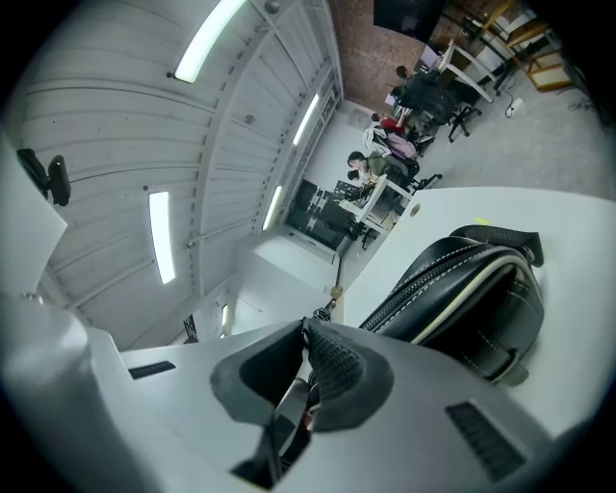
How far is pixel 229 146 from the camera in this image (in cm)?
170.8

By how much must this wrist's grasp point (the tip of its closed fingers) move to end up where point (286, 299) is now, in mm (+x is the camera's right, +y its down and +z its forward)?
(-529, 1203, 3408)

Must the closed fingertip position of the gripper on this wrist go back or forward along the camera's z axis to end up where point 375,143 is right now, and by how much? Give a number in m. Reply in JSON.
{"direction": "forward", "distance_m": 1.297}

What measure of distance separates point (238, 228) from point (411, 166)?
3431mm

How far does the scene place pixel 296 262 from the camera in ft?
12.046

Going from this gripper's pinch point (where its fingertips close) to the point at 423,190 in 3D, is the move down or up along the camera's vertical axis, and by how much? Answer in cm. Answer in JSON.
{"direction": "up", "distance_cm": 28.2}

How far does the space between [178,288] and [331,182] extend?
452.5 cm

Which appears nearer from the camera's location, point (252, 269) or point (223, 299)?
point (252, 269)

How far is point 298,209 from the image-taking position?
14.942 ft

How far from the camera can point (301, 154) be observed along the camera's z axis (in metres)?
3.462

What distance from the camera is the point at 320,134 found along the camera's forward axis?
347.5 cm

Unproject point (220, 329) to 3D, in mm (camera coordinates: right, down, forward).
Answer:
(-3131, 2877, 4379)

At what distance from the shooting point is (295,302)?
3466 mm

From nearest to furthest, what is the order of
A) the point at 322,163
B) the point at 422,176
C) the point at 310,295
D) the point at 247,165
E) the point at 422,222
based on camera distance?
the point at 422,222
the point at 422,176
the point at 247,165
the point at 310,295
the point at 322,163

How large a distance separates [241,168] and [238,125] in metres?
0.759

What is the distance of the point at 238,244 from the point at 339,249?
3048 millimetres

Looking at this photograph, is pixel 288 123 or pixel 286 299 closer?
pixel 288 123

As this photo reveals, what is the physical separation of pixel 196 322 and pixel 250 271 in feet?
7.553

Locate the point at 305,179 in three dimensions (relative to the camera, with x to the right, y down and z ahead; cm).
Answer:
(-6.1, -216.0, 415.6)

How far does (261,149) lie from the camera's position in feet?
7.747

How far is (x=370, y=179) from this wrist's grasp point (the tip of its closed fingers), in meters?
1.677

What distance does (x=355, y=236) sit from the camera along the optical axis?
306.9 cm

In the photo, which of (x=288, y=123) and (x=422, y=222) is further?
(x=288, y=123)

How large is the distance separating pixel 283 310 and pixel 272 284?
83.3cm

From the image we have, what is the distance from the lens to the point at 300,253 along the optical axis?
160.45 inches

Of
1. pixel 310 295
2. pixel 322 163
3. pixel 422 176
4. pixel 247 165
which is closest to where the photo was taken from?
pixel 422 176

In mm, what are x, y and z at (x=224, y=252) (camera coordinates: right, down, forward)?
(-1929, 60, 3099)
